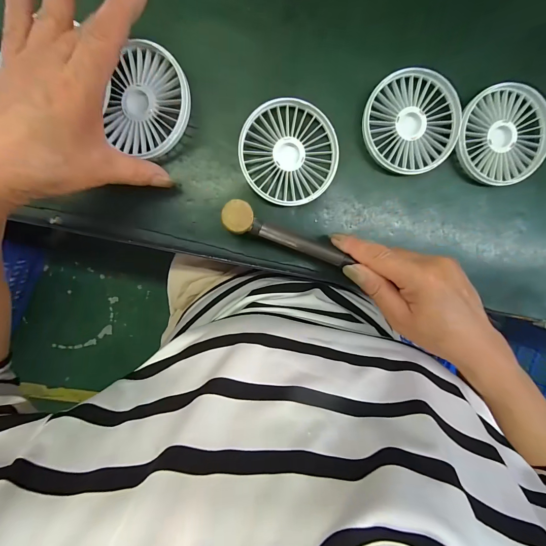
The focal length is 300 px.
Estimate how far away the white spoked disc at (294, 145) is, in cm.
26.5
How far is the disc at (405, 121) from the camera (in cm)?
27.1
